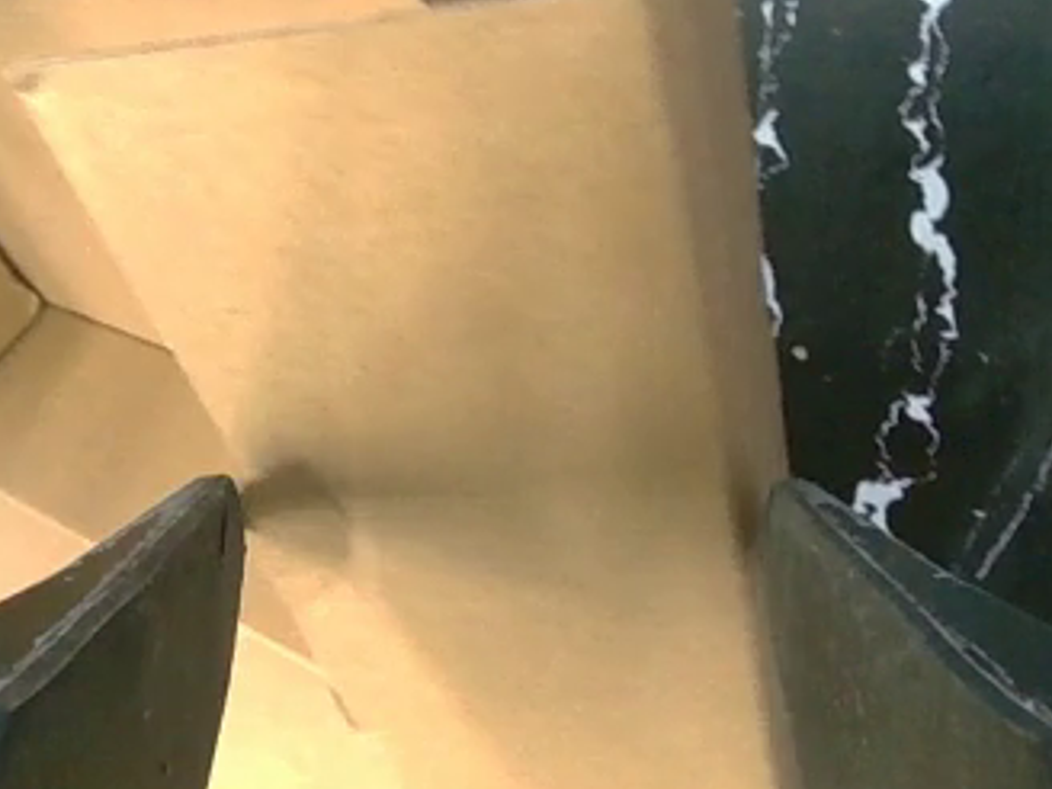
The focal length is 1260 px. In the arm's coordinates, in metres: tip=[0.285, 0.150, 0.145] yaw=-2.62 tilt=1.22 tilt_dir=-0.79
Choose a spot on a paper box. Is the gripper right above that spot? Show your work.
Paper box: at (283, 49)
Where the gripper would land: (498, 501)
Offset right in the image ≈ 0.016 m (as if seen from straight overhead; perspective puts the point's pixel left of the landing spot)
Offset up in the image ≈ 0.032 m
Image right, in the arm's axes = (cos(yaw), sin(yaw)) = (cos(-2.62), sin(-2.62)) = (-0.867, -0.498)
Image up, in the arm's axes = (-sin(yaw), cos(yaw)) = (0.498, -0.867)
Move = offset right * image right + offset up * image up = 0.016 * (-0.867, -0.498) + 0.032 * (0.498, -0.867) = (0.002, -0.036) m
New position = tip + move = (0.285, 0.150) + (0.002, -0.036) = (0.287, 0.114) m
Length of the move = sqrt(0.002^2 + (-0.036)^2) = 0.036 m
Lined up (within 0.02 m)? 0.036 >= 0.02, so no
